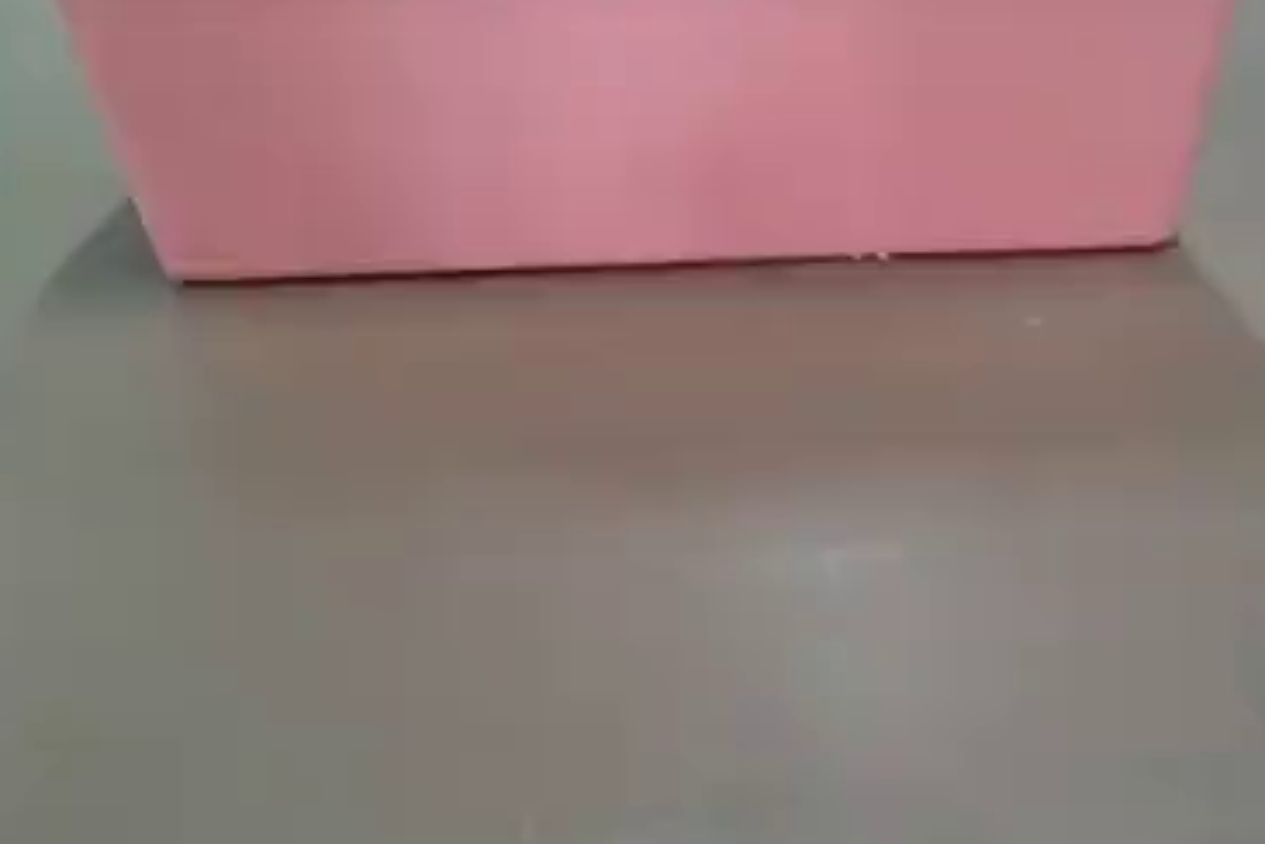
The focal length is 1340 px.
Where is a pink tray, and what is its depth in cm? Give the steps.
Position in the image: (419, 32)
Edges: (75, 44), (1228, 4)
Apparent span = √((1228 − 75)² + (44 − 4)²) = 1154 px
Physical span ≈ 30.0 cm
Depth = focal length × physical span / apparent span = 1340 × 30.0 / 1154 = 34.8 cm
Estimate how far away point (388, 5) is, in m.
0.34
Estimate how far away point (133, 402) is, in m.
0.33
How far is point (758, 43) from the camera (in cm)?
35.0
